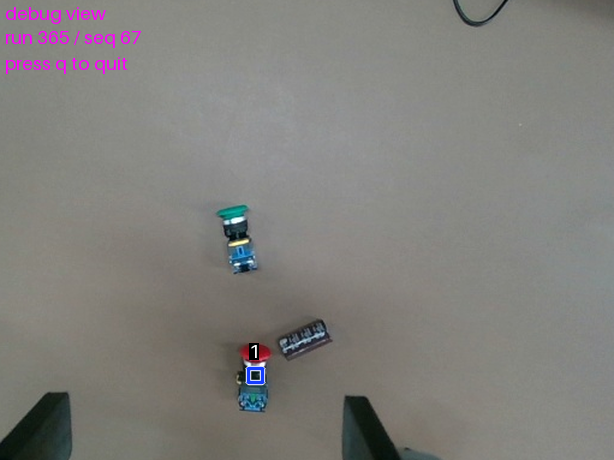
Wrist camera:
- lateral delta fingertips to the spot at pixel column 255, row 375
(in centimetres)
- right 3.1 centimetres
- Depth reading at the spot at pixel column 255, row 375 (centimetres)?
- 56.9 centimetres
